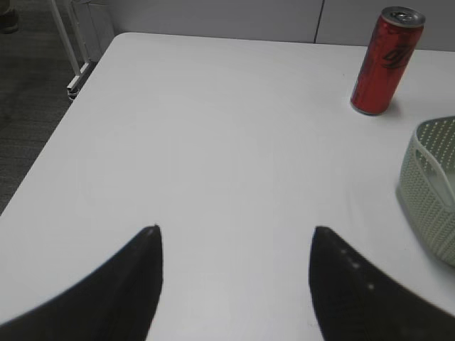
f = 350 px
Prompt: Horizontal and vertical move so the jaws point at the red drink can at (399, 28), in inches? Return JSON. Positive means right and down.
Response: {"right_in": 8.0, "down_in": -2.9}

